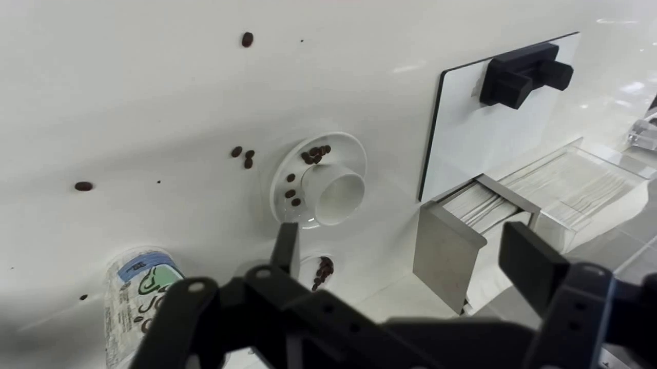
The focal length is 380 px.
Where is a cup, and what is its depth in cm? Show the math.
Location: (331, 185)
Endpoints: (333, 164), (333, 225)
Size in the image = 225 - 164 = 61 px
Actual size: about 7.0 cm
Depth = focal length * actual size / size in the image = 380 * 7.0 / 61 = 43.6 cm
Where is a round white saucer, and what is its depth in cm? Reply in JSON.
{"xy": [347, 151], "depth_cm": 42.1}
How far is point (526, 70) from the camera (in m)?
0.50
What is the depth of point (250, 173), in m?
0.36
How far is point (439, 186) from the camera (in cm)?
56.7
